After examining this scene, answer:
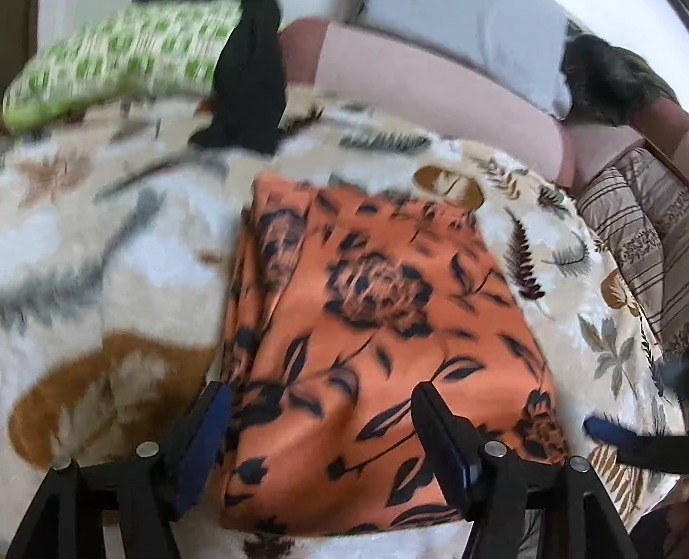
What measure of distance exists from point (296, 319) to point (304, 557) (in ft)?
0.443

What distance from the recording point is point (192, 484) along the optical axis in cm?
6.2

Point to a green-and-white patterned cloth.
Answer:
[124,59]

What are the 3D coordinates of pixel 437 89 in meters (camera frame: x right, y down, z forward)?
(0.203, -0.403, 0.562)

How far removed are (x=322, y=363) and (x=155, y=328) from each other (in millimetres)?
109

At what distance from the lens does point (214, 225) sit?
0.255 metres

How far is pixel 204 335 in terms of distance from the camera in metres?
0.191

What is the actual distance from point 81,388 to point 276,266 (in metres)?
0.148

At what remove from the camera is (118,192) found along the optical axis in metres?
0.260

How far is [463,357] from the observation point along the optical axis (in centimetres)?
18.4

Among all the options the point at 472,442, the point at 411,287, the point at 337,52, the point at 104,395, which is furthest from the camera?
the point at 337,52

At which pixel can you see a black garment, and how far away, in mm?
[253,64], 389 mm

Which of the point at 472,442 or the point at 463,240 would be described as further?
the point at 463,240

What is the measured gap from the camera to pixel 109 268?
17.7 centimetres

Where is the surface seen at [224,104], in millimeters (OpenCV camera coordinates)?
(-167, -261, 386)

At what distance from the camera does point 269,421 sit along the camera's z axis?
0.124 m

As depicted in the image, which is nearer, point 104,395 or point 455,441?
point 455,441

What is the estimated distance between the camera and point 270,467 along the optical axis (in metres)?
0.112

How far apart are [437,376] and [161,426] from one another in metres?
0.157
